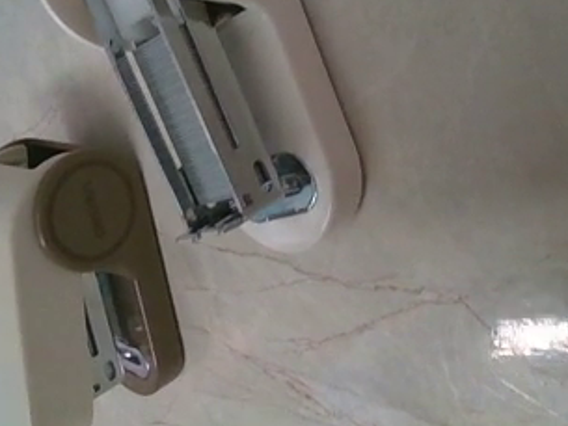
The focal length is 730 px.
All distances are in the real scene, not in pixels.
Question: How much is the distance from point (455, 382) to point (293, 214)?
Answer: 3.8 cm

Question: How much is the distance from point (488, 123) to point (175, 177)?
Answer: 4.8 cm

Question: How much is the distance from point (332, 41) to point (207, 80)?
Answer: 2.0 cm

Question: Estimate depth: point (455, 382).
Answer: 12.0 cm

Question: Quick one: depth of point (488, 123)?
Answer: 9.8 cm

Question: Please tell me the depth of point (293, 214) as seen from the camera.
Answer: 11.6 cm

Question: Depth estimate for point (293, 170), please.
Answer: 11.1 cm

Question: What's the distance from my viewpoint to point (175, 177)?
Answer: 11.5 cm

